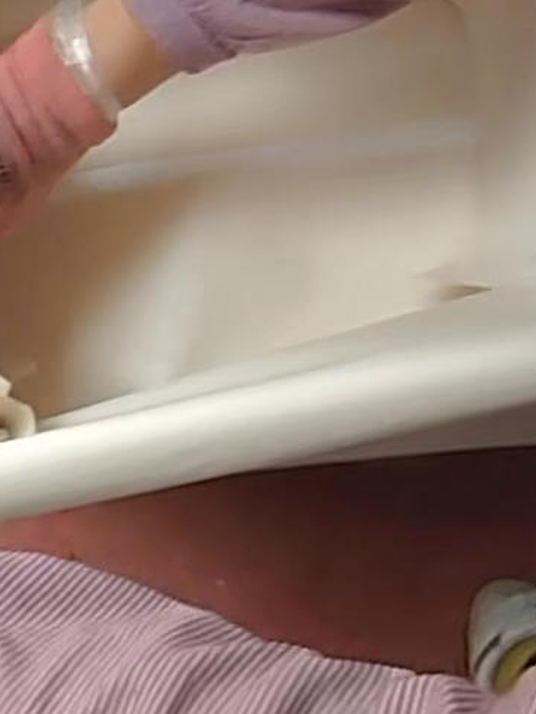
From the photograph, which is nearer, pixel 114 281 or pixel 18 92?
pixel 18 92

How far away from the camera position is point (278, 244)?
0.551 meters

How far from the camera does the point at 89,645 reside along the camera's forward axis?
318 mm

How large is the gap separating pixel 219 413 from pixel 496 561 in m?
0.550

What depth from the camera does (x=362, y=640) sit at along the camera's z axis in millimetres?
856

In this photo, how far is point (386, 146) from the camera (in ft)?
1.885

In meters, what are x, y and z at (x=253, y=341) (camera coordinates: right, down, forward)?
(-0.009, -0.011, 0.541)

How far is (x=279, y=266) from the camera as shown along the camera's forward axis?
54.9 cm

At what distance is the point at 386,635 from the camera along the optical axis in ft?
2.821

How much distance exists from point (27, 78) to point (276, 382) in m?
0.185

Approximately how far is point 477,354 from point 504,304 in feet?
0.192

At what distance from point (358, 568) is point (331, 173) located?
437mm

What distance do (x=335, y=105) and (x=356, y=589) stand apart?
0.456 meters

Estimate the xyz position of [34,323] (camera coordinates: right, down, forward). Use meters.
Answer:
(-0.140, -0.021, 0.561)

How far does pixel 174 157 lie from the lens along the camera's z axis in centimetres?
58.1

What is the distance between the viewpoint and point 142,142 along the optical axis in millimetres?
582

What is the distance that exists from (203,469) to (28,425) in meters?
0.081

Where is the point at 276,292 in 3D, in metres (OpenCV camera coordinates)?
(0.005, -0.039, 0.547)

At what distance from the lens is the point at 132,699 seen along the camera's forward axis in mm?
293
